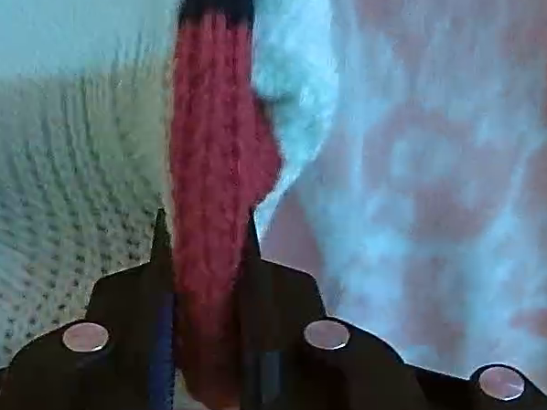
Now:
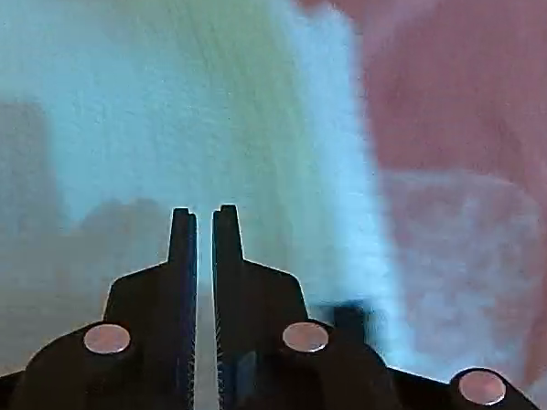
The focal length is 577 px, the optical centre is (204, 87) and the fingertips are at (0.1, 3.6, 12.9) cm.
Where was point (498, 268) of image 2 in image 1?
out of view
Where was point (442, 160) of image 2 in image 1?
out of view
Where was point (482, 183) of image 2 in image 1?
out of view
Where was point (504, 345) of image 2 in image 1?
[524, 63]
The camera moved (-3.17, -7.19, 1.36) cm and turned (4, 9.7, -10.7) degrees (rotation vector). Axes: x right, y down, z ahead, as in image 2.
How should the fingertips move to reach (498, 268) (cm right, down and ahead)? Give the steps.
Match in image 1: out of view, so can't triangulate
Depth: about 19.3 cm
Right of the camera: about 11.3 cm
Down from the camera: about 7.0 cm
Offset = (right, down, depth) - fingertips = (11.3, 7.0, 19.3) - (0.1, 3.6, 12.9) = (11.2, 3.4, 6.4) cm
Between the fingers? no
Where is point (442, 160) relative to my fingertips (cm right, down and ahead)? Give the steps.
Match in image 1: out of view, so can't triangulate
Depth: about 22.3 cm
Right of the camera: about 9.8 cm
Down from the camera: about 3.0 cm
Offset = (right, down, depth) - fingertips = (9.8, 3.0, 22.3) - (0.1, 3.6, 12.9) = (9.7, -0.6, 9.4) cm
Between the fingers? no
